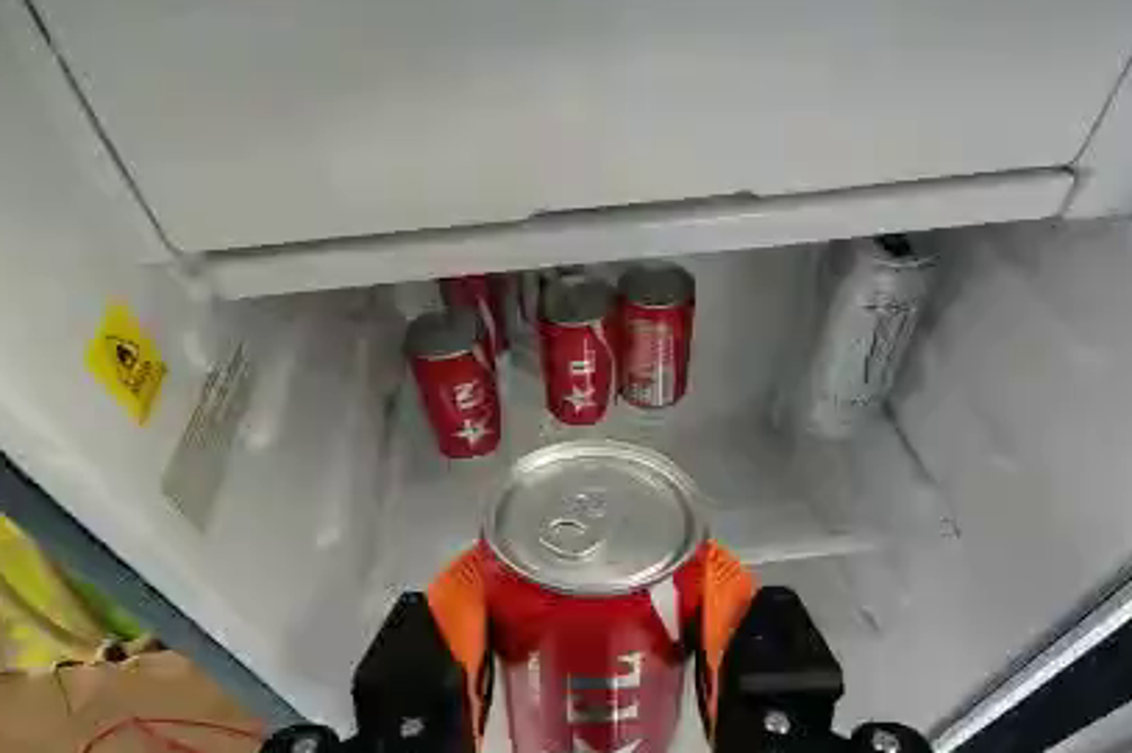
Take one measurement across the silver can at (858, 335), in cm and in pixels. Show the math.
Physical size ≈ 5.9 cm
Edges: (824, 324), (908, 352)
Size in the image = sqrt((908 - 824)^2 + (352 - 324)^2) = 89 px
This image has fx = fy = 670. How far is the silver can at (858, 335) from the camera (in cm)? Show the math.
Depth = focal length * physical size / size in the image = 670 * 5.9 / 89 = 44.4 cm
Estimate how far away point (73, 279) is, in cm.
18.9
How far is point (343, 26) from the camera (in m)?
0.170
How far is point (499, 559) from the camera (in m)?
0.166
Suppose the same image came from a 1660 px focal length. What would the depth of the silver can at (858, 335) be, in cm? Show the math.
Depth = focal length * physical size / size in the image = 1660 * 5.9 / 89 = 110.0 cm
